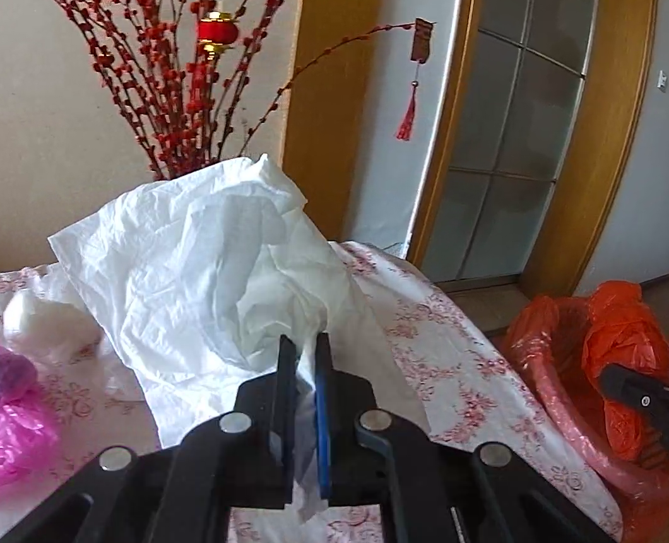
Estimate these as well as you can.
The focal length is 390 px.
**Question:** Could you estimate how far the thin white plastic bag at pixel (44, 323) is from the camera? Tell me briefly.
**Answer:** Around 20.1 cm.

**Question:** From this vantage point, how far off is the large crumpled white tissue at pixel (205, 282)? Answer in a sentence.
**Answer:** I'd say 11.8 cm.

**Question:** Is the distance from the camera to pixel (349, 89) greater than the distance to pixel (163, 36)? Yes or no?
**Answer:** Yes

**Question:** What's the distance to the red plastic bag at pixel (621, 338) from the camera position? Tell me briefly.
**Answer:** Close to 17.4 cm.

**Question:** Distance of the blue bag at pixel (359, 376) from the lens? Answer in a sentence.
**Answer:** I can't find the blue bag in this picture.

